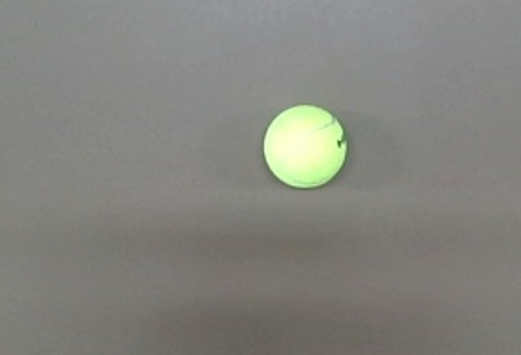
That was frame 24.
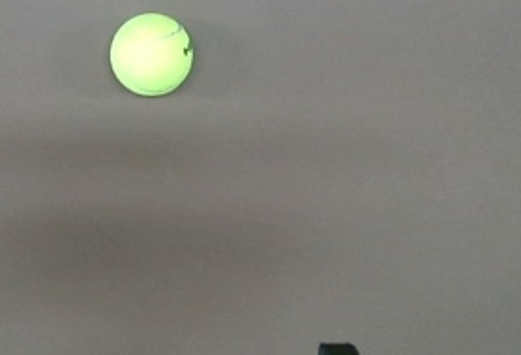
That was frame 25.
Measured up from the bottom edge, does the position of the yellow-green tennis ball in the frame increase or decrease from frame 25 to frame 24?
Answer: decrease
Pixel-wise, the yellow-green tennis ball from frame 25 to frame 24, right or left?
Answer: right
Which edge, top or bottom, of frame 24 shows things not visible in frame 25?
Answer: top
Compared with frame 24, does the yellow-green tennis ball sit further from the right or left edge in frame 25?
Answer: right
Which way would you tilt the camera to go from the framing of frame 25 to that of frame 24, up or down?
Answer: up
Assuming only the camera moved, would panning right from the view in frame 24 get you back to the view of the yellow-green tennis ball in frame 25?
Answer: yes
